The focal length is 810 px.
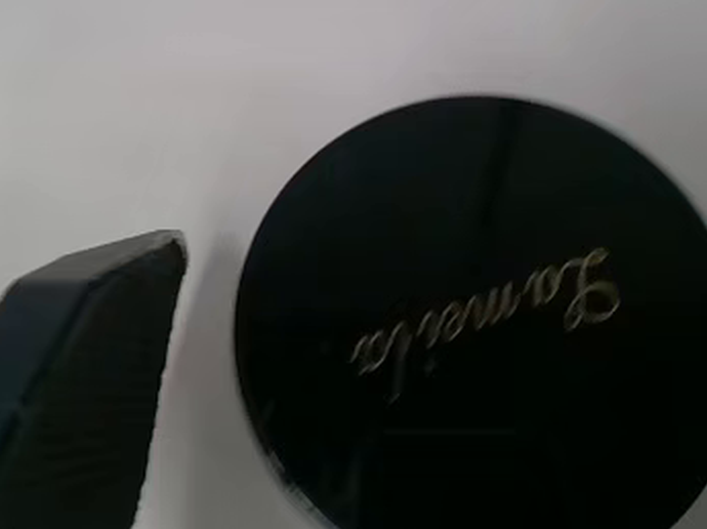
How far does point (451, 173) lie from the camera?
89mm

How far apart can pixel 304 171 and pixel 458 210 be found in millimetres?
18

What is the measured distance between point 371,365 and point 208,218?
0.121 ft

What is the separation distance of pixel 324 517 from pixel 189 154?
0.055 meters

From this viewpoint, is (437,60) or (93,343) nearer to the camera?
(93,343)

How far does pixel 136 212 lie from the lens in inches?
4.33

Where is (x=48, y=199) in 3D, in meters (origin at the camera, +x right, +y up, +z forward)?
(-0.042, 0.009, 0.111)

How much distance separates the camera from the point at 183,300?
10.5 centimetres

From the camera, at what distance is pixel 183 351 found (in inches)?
4.01

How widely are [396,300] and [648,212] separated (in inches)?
1.17

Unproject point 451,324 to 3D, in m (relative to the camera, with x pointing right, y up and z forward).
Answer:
(0.010, -0.006, 0.085)

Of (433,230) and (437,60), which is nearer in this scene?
(433,230)

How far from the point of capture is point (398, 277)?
0.086 m

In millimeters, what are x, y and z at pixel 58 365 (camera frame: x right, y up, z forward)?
(-23, -8, 65)

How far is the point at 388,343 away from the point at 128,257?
2.8cm

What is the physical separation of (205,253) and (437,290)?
0.036 metres

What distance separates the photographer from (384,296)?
3.38 inches

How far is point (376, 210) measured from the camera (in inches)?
3.47

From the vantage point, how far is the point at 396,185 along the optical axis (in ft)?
0.292

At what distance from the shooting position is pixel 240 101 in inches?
4.53
